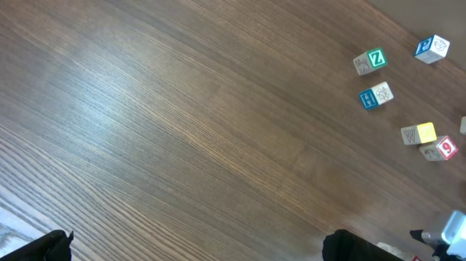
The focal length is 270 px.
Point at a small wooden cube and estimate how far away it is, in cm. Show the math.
Position in the image: (439, 151)
Edges: (434, 141), (444, 159)
Size in pixels = sqrt((444 - 434)^2 + (159 - 141)^2) = 21 px
Actual size ≈ 3.3 cm
Distance = focal length * actual size / size in pixels = 270 * 3.3 / 21 = 42.4 cm
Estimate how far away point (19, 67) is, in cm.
38.0
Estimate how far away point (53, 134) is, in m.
0.376
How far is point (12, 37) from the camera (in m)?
0.384
